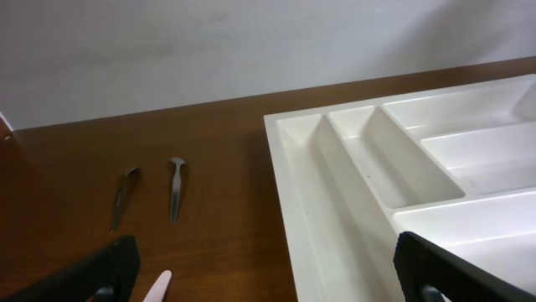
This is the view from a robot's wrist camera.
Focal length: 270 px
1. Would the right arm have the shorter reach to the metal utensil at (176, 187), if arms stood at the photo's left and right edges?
no
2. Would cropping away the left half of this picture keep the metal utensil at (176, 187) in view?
no
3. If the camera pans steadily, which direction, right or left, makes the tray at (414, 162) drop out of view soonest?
left
